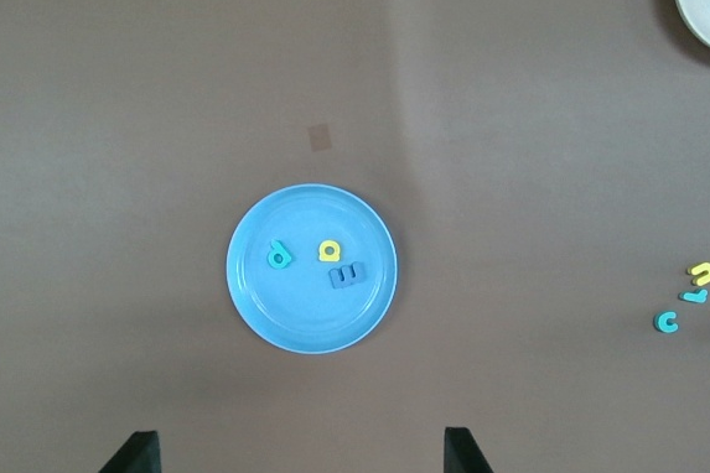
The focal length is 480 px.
How far must the end effector move forward until its tips are level with the blue plate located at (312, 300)? Use a full sentence.
=> Depth-wise, along the approach, the blue plate lies in front of the fingers by 16.2in.
